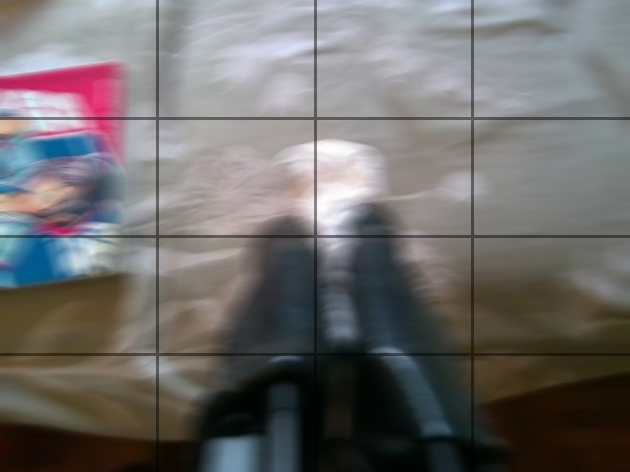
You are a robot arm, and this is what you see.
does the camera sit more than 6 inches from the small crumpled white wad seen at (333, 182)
no
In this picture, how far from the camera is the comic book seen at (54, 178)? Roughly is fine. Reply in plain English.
The comic book seen at (54, 178) lies at roughly 10 inches from the camera.
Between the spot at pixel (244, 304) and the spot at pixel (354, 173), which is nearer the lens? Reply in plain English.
Comparing how far the spot at pixel (354, 173) and the spot at pixel (244, 304) are from the camera, the nearer is the spot at pixel (244, 304).
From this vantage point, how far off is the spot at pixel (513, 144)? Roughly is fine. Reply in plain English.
Along the camera's viewing axis, the spot at pixel (513, 144) is 10 inches out.
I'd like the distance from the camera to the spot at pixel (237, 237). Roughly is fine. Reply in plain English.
The camera sees the spot at pixel (237, 237) at a depth of 10 inches.
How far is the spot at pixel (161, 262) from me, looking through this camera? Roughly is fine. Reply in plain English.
The distance from the camera to the spot at pixel (161, 262) comes out to 9 inches.
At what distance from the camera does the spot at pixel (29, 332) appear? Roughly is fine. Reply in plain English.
The range from the camera to the spot at pixel (29, 332) is 9 inches.
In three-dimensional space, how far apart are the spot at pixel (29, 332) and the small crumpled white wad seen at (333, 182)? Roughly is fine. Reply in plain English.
A string stretched from the spot at pixel (29, 332) to the small crumpled white wad seen at (333, 182) would measure 9 inches.
